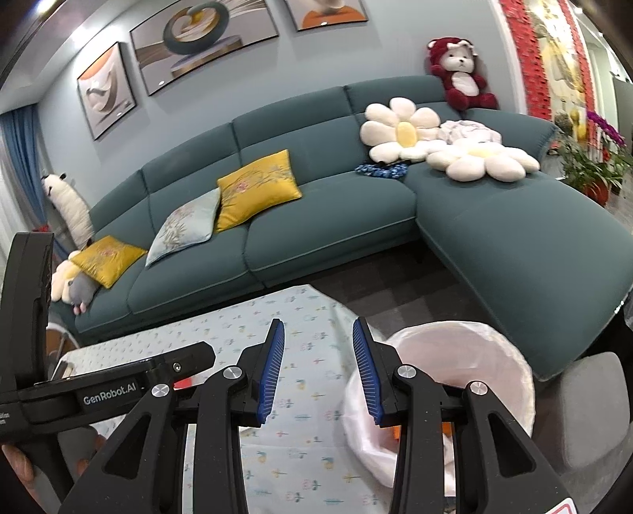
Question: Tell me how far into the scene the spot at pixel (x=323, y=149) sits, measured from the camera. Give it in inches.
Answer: approx. 48.9 inches

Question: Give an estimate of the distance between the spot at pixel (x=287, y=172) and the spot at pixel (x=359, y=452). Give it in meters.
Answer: approx. 1.140 meters

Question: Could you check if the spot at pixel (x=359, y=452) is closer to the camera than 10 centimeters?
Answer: nope

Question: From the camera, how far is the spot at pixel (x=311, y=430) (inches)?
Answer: approx. 11.1 inches

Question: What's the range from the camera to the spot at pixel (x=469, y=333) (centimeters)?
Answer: approx. 30.6 centimeters

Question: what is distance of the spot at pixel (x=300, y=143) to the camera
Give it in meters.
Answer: approx. 1.248 meters

